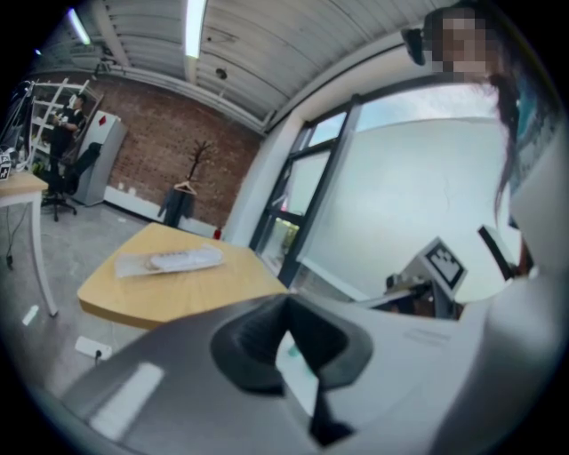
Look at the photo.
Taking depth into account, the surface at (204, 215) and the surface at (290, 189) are 1.82 metres apart.
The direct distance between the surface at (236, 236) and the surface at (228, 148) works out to 1.89 metres.
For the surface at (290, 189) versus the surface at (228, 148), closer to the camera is the surface at (290, 189).
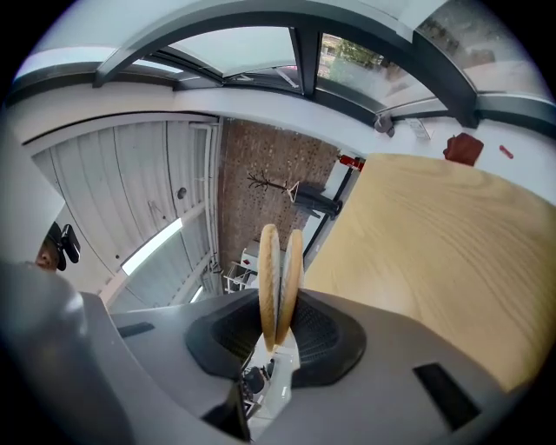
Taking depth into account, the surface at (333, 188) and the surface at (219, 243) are 3.56 metres apart.
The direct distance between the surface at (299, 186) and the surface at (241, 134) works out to 1.46 metres.
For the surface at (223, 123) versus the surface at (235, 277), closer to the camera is the surface at (223, 123).
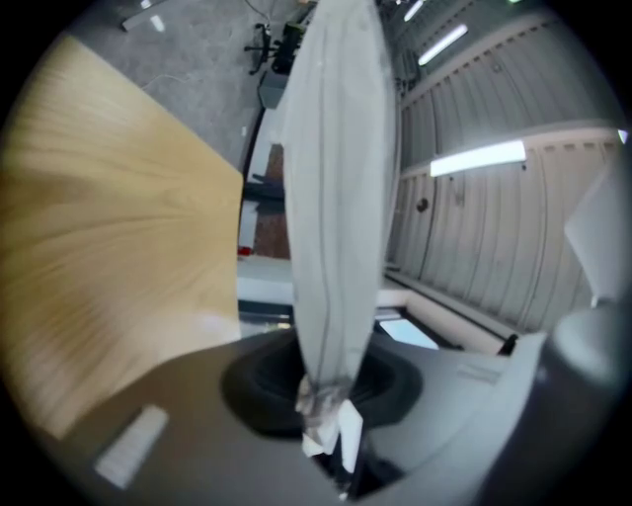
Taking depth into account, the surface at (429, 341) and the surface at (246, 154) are 3.66 metres apart.
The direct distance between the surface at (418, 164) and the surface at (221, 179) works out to 2.93 metres.
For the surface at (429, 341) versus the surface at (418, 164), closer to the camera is the surface at (429, 341).
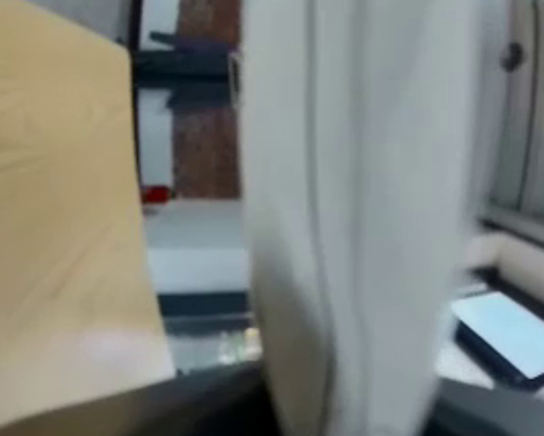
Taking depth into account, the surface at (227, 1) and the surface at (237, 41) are 0.35 metres apart.
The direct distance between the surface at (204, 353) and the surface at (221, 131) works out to 1.66 metres.
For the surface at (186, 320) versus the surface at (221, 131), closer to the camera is the surface at (186, 320).
